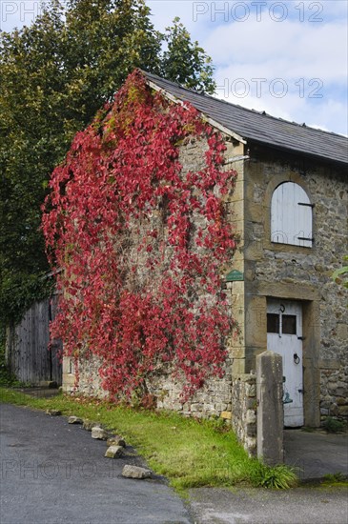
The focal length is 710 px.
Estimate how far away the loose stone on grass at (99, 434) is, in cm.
1107.0
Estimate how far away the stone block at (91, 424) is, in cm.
1201.6
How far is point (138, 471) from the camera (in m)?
8.641
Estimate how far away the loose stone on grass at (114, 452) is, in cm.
971.1
